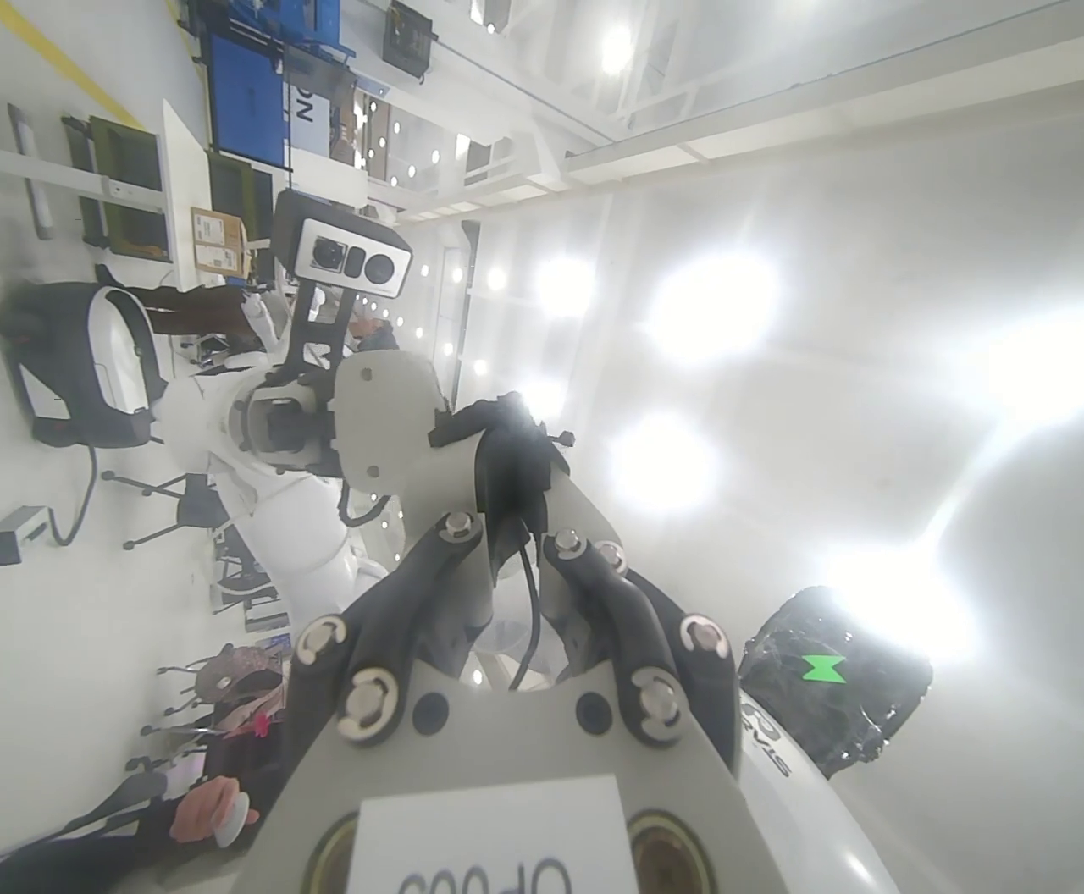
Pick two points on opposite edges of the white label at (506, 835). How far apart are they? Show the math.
True span: about 3.6 cm
Opposite edges: (356, 835), (627, 835)
Span in pixels = 627 - 356 = 271 px
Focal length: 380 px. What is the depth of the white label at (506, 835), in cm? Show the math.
Distance from the camera = focal length * true span / span in pixels = 380 * 3.6 / 271 = 5.0 cm
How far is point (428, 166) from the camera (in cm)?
607.9
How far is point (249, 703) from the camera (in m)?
2.645
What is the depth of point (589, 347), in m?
4.653
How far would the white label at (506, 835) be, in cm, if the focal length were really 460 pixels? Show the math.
Distance from the camera = focal length * true span / span in pixels = 460 * 3.6 / 271 = 6.1 cm
